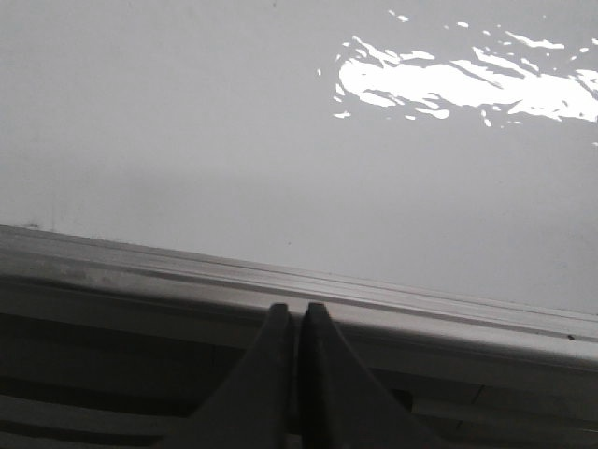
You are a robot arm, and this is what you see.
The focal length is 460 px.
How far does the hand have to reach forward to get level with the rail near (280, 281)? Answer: 64 mm
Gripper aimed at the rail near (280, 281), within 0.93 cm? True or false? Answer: false
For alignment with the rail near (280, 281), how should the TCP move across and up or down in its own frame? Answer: left 6 mm and down 21 mm
